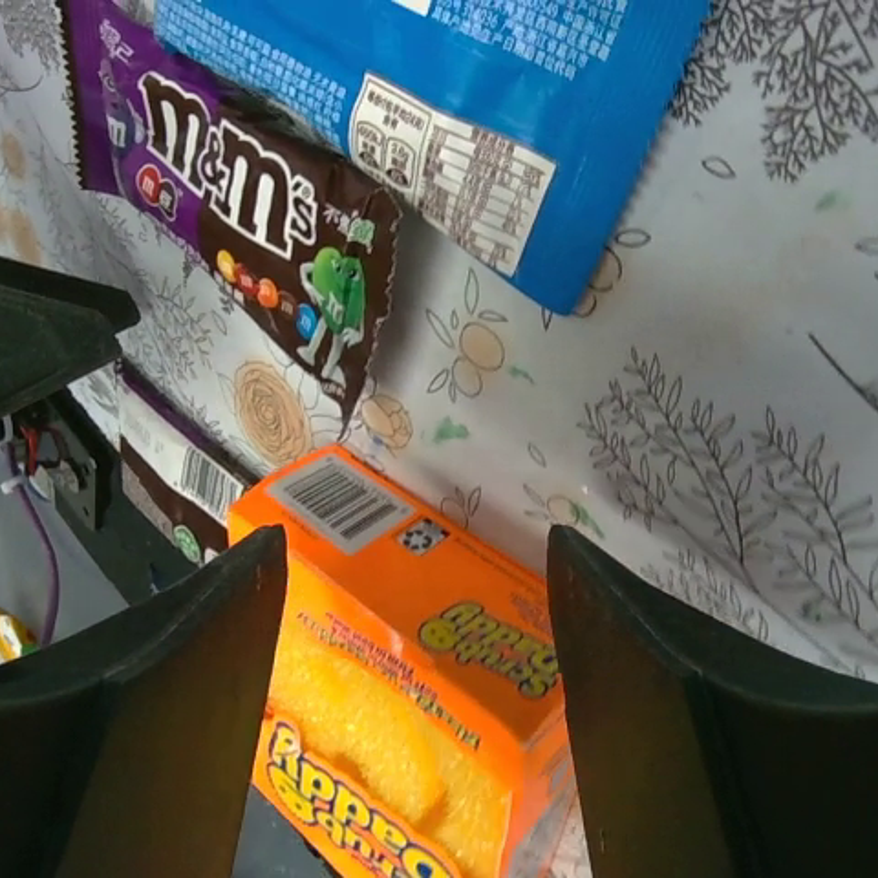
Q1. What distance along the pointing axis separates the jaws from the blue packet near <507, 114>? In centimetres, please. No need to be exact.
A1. The blue packet near <507, 114>: 5 centimetres.

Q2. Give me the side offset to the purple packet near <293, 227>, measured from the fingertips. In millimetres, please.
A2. It's 30 millimetres left.

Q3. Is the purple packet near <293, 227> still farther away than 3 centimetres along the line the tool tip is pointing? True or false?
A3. True.

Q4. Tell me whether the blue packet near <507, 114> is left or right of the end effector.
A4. That's right.

